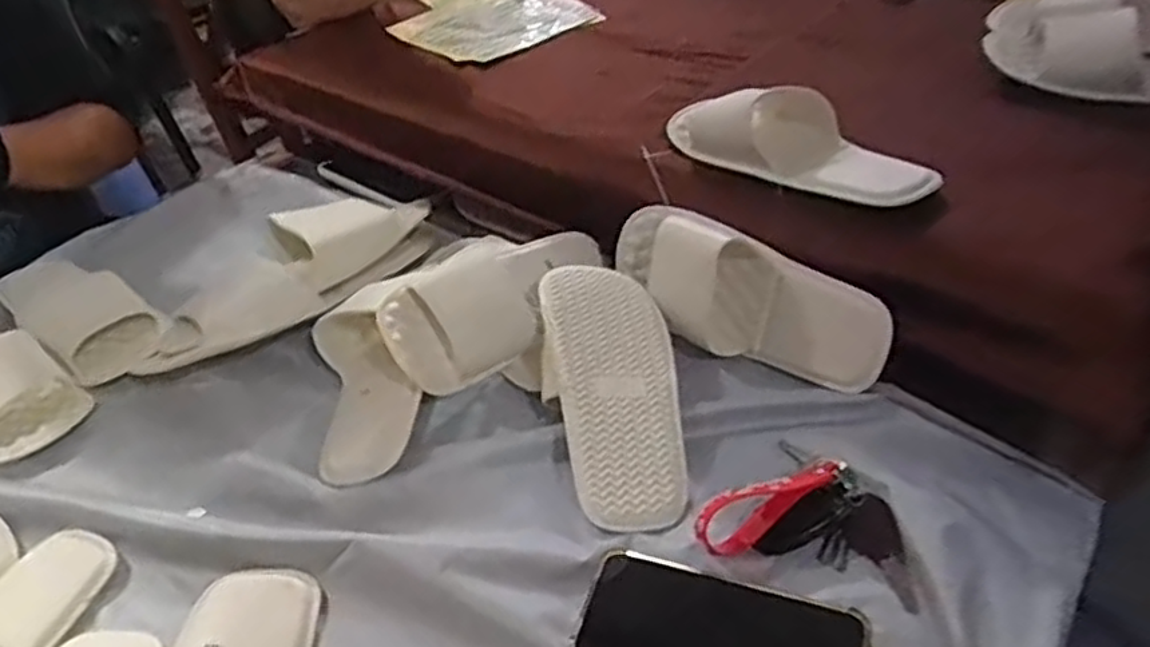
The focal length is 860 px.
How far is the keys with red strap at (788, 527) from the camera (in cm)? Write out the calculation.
Opposite edges: (694, 527), (915, 591)
True size across the line of sight ≈ 15.4 cm
Size in pixels = √((915 - 694)² + (591 - 527)²) = 230 px
Depth = focal length × true size / size in pixels = 860 × 15.4 / 230 = 57.6 cm
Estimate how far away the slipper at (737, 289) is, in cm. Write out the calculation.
Opposite edges: (616, 241), (883, 368)
True size across the line of sight ≈ 23.7 cm
Size in pixels = √((883 - 616)² + (368 - 241)²) = 296 px
Depth = focal length × true size / size in pixels = 860 × 23.7 / 296 = 68.9 cm
